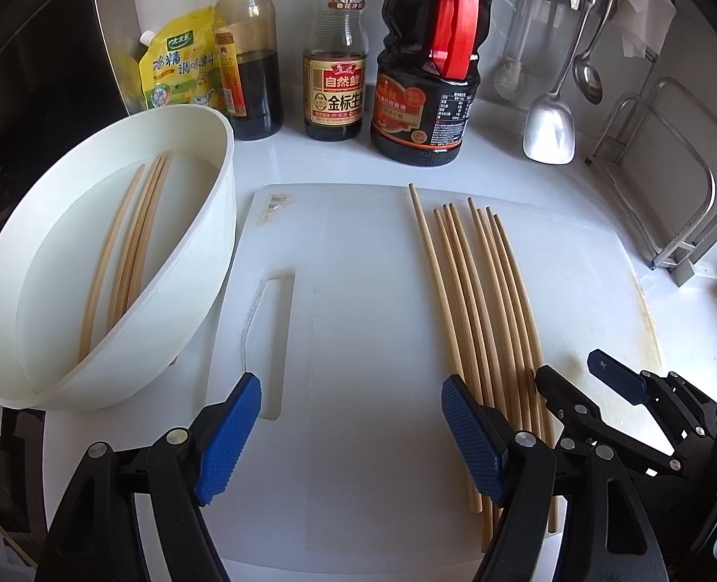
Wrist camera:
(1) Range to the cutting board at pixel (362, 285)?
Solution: 19.1 centimeters
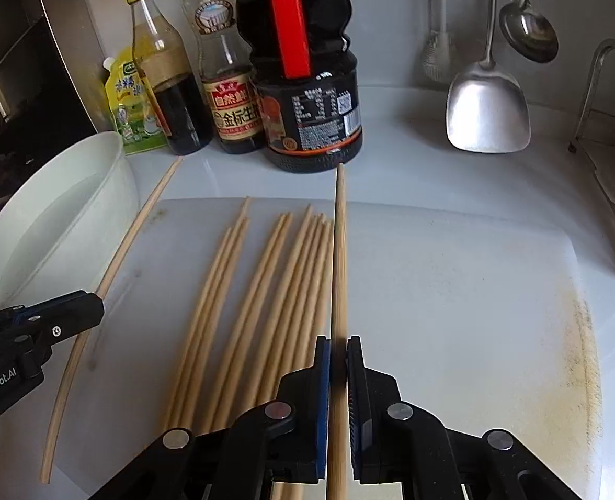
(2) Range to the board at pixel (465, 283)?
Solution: 19.0 centimeters
